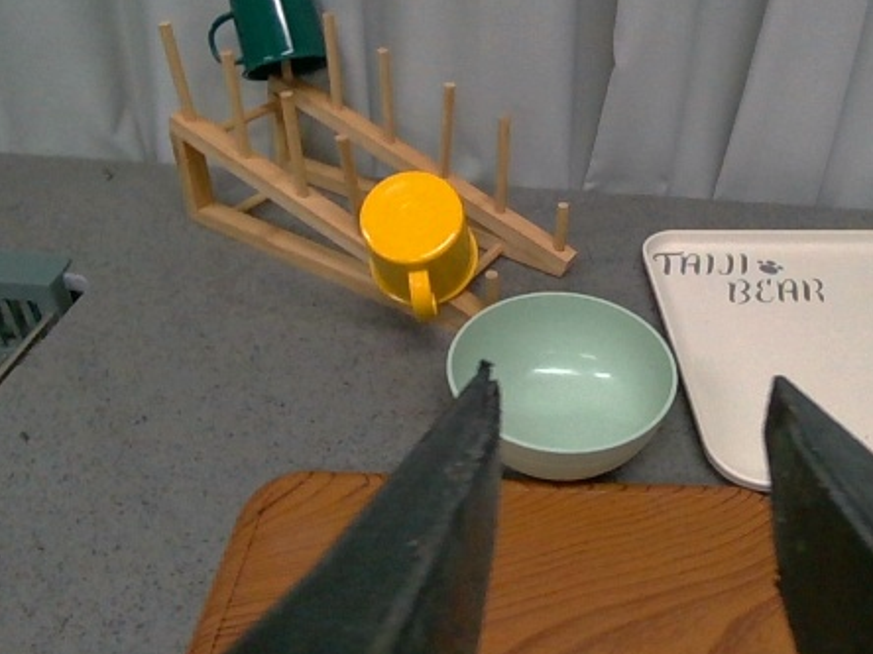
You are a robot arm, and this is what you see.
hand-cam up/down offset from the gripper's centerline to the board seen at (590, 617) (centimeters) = down by 27.2
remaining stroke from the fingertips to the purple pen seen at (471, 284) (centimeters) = not found
